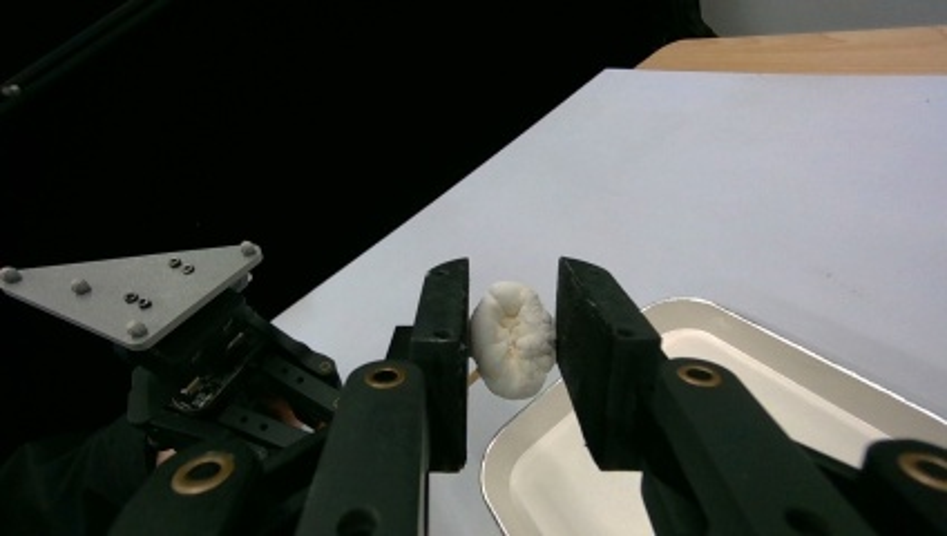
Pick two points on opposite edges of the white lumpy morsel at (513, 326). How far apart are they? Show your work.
Physical size ≈ 2.2 cm
Opposite edges: (513, 282), (513, 398)
Apparent size = 398 - 282 = 116 px
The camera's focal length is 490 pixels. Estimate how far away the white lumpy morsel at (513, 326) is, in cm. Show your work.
Distance from the camera = focal length × physical size / apparent size = 490 × 2.2 / 116 = 9.3 cm
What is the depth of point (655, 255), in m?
0.32
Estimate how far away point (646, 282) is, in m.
0.30
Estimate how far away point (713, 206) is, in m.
0.32
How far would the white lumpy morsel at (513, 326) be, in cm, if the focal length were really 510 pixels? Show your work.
Distance from the camera = focal length × physical size / apparent size = 510 × 2.2 / 116 = 9.7 cm
